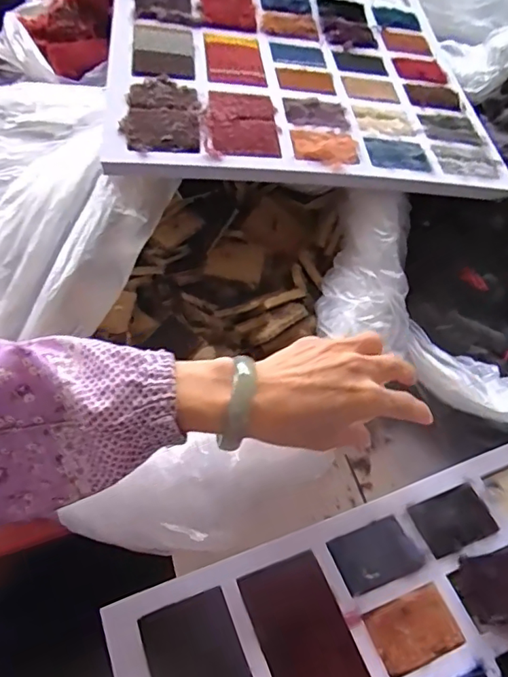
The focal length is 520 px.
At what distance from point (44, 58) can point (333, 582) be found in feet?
1.95

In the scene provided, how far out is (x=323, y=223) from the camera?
48.4 cm

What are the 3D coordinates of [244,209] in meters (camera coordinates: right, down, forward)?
(-0.008, -0.118, 0.496)

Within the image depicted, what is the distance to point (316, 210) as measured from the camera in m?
0.48

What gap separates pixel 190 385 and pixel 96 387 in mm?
50

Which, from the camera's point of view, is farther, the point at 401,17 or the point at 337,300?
the point at 401,17

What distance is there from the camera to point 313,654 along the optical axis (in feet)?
0.98

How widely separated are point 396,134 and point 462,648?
410mm

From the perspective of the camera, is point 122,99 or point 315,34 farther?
point 315,34

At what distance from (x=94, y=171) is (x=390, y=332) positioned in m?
0.26

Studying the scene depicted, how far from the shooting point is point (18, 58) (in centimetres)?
61.0

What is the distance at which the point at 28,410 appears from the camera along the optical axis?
0.28 metres

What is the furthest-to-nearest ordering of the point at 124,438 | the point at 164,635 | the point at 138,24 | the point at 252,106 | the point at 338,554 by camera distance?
the point at 138,24, the point at 252,106, the point at 338,554, the point at 164,635, the point at 124,438

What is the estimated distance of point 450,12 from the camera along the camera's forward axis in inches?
29.56

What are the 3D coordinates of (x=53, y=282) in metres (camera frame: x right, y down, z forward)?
(-0.142, -0.039, 0.380)

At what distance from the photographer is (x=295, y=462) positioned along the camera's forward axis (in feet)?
1.20

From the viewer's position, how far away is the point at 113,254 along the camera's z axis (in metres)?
0.41

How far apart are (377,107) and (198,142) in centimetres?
18.7

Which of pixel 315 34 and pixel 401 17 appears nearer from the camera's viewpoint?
pixel 315 34

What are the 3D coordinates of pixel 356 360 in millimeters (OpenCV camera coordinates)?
(62, 14, 313)

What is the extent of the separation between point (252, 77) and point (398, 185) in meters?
0.17

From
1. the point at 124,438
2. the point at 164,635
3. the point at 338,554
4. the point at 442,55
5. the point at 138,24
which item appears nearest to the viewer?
the point at 124,438

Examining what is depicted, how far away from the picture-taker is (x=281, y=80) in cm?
50.5
